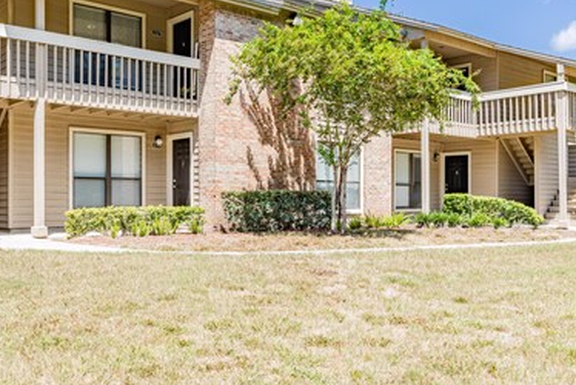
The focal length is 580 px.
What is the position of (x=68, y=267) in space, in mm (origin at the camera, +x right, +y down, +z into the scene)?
(-2991, 1020, 7702)

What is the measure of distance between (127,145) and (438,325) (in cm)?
1090

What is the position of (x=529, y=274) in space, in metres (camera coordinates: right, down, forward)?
(3.32, 1.15, 8.52)

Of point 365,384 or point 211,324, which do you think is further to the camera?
point 211,324

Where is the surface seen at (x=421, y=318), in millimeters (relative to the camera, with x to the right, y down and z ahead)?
(1261, 1204, 5752)

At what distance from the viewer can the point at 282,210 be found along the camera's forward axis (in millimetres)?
13829

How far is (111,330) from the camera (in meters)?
4.85

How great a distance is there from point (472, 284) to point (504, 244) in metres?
6.06

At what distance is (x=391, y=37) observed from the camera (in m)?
13.1

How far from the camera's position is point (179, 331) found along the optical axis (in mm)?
4907

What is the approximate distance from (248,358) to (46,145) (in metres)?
10.6

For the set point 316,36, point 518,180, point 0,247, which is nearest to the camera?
point 0,247

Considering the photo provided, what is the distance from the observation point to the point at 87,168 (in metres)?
13.9

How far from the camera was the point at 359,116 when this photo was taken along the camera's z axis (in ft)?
43.1

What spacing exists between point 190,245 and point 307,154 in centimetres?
599

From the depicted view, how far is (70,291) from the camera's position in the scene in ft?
20.3

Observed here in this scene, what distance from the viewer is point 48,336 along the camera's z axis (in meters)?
4.57

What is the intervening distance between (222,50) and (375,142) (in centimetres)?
572

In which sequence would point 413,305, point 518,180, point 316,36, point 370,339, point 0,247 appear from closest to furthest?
point 370,339
point 413,305
point 0,247
point 316,36
point 518,180

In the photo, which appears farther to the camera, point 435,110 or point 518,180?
point 518,180

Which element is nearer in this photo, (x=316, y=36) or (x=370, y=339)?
(x=370, y=339)

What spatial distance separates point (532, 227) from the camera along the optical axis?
1773 centimetres

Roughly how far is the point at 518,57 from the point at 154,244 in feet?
53.7
